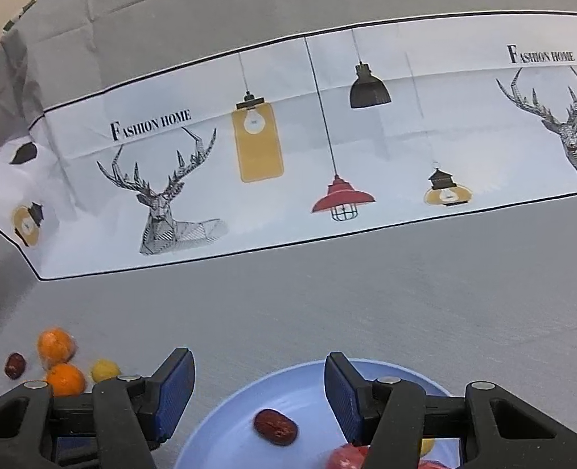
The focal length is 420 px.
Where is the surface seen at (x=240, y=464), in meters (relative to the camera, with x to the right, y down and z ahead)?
(-0.031, 0.156, 0.259)

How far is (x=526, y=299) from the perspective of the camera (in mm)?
337

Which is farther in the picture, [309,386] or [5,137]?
[5,137]

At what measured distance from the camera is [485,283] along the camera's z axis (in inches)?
14.61

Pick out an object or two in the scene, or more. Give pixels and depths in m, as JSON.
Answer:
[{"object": "plate", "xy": [218, 425], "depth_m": 0.277}]

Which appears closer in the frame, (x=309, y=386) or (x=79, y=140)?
(x=309, y=386)

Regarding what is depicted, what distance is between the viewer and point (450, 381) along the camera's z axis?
0.938ft

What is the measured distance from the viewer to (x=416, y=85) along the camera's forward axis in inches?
21.69

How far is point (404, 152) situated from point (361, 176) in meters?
0.070

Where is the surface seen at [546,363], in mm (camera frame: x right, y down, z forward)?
(200, 94, 273)

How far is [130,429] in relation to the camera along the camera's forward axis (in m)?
0.070

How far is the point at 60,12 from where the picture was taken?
0.562 m

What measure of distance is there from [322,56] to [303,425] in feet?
1.568

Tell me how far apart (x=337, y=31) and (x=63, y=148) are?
453 millimetres

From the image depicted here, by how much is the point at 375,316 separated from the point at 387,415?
0.295 m

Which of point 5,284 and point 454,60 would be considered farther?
point 454,60

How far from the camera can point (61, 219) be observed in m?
0.602

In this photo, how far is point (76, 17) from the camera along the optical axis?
56.3 cm
